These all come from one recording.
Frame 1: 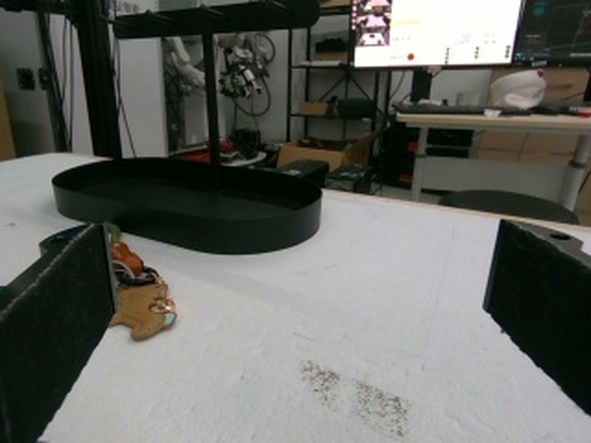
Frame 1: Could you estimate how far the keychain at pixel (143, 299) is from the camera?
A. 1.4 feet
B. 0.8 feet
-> B
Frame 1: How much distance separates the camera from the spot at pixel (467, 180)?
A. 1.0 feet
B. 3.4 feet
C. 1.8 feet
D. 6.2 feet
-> D
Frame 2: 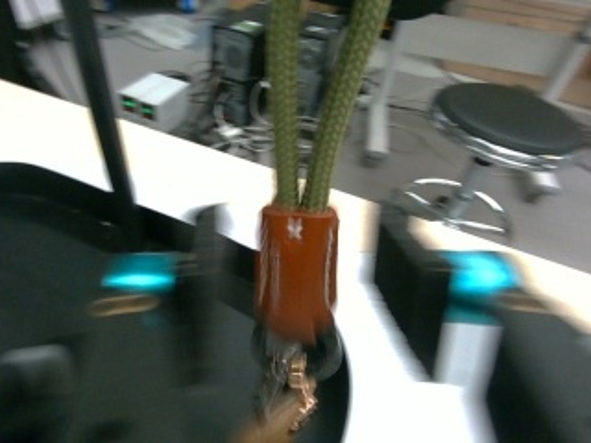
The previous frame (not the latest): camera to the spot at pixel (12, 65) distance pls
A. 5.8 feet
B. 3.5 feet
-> A
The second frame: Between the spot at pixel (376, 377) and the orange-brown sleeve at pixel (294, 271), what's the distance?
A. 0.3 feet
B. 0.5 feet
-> B
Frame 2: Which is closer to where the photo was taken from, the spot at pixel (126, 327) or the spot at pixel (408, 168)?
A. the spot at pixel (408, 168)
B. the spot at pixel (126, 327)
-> B
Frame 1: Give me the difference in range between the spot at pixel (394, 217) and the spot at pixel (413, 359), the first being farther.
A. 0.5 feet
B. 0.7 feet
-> B
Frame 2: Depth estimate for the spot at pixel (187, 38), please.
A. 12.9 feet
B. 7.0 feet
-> B
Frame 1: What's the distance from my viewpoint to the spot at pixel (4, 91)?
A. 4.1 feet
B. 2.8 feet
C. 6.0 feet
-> C
